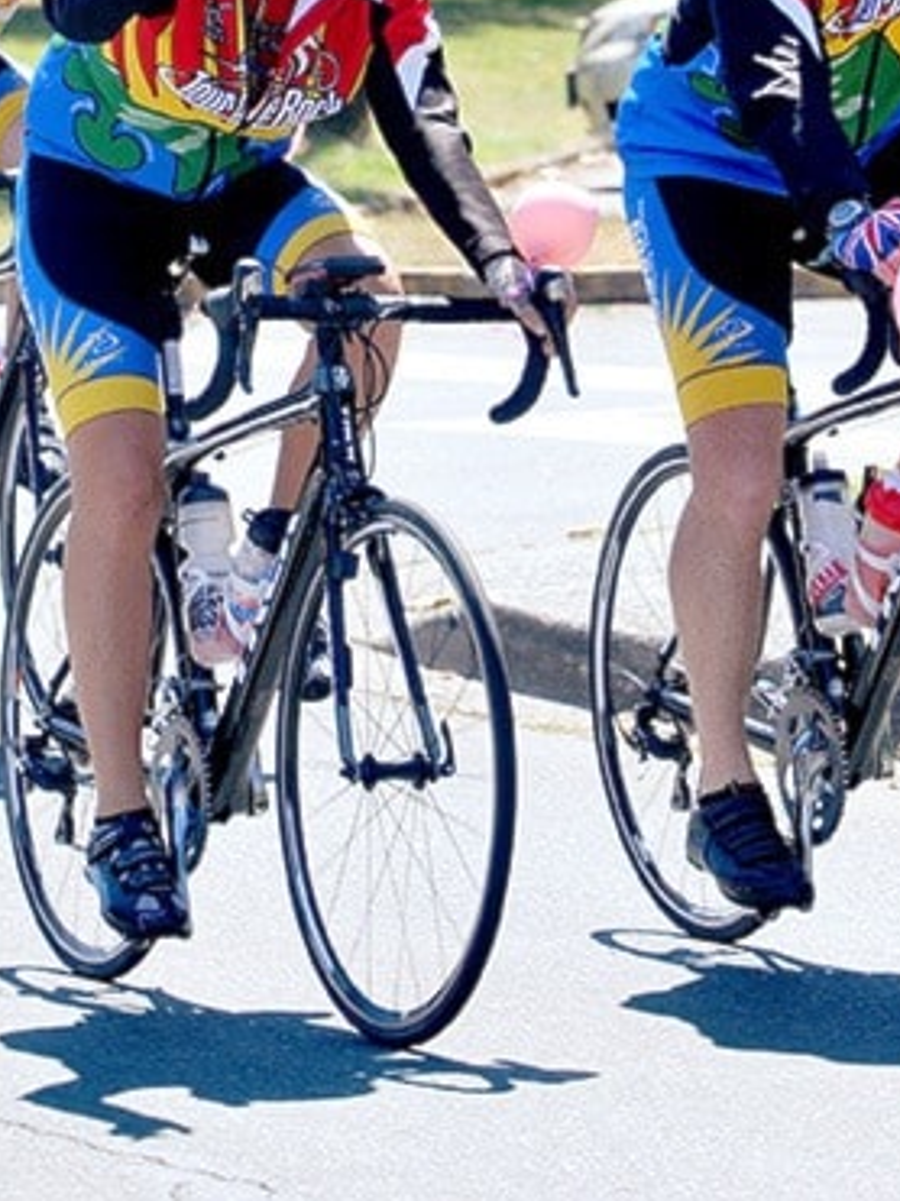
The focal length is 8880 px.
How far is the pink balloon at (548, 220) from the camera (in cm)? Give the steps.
Opposite edges: (506, 219), (601, 219)
True size ≈ 14.4 cm
Size in the image = 601 − 506 = 95 px
Depth = focal length × true size ÷ size in the image = 8880 × 14.4 ÷ 95 = 1346.0 cm
